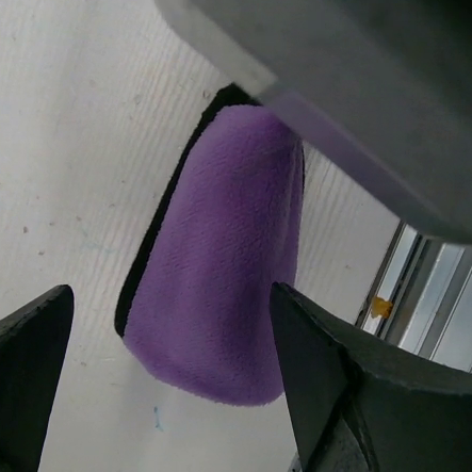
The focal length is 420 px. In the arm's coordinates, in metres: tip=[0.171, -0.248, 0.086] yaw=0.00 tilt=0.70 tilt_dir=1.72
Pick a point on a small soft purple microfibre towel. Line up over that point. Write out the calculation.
Small soft purple microfibre towel: at (199, 332)
Spot straight below the gripper: (182, 270)
Error right in the image ≈ 0.007 m
Error up in the image ≈ -0.027 m
Image right, in the arm's axes = (cos(yaw), sin(yaw)) = (cos(0.00), sin(0.00)) = (1.000, 0.000)
Image up, in the arm's axes = (-sin(yaw), cos(yaw)) = (0.000, 1.000)
Move = error right × image right + error up × image up = 0.007 × (1.000, 0.000) + (-0.027) × (0.000, 1.000) = (0.007, -0.027) m
New position = tip + move = (0.171, -0.248) + (0.007, -0.027) = (0.178, -0.275) m
Distance to move = √(0.007² + (-0.027)²) = 0.028 m
Lined up to begin with (within 0.02 m)? 0.028 ≥ 0.02, so no
